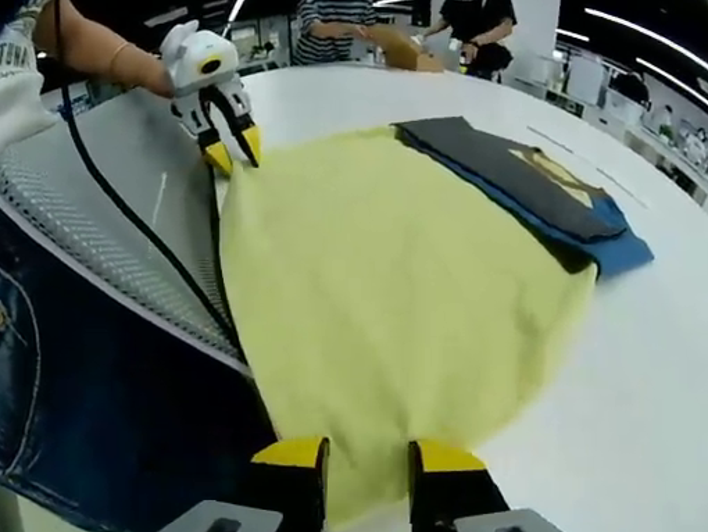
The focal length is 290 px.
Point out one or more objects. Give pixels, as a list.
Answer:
- glossy white table (683,361)

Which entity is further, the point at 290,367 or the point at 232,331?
the point at 232,331

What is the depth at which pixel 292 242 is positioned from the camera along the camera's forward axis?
206mm

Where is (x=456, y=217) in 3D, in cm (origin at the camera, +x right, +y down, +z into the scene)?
(8.0, -4.0, 22.2)

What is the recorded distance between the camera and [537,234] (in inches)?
8.38

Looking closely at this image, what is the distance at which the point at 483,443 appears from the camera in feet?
0.326

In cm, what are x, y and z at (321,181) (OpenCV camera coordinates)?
(-3.1, -8.1, 27.1)

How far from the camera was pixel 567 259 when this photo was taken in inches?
7.45

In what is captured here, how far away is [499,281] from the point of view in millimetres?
170

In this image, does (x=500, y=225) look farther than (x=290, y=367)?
Yes

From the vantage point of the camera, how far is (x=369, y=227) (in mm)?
212

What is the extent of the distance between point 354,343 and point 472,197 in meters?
0.180

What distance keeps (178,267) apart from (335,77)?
1004mm

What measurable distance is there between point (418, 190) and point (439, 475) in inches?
8.81

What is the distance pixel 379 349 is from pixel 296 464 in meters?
0.073

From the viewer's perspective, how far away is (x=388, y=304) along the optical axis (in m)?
0.159

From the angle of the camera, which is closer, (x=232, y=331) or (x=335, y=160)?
(x=232, y=331)

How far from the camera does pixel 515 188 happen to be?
25.9cm
